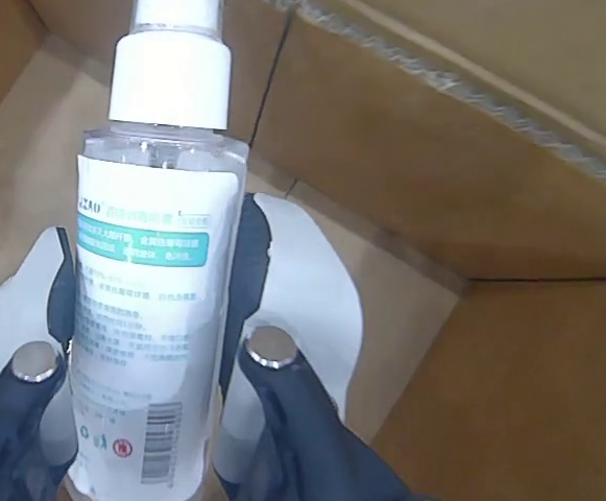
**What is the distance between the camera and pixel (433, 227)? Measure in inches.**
It's about 10.1 in away.

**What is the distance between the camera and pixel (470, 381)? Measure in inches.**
It's about 9.7 in away.

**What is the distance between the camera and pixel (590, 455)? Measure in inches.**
It's about 6.7 in away.

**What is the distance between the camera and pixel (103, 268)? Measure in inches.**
It's about 4.0 in away.

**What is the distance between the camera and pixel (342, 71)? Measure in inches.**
It's about 6.6 in away.

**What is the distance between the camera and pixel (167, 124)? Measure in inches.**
It's about 4.0 in away.

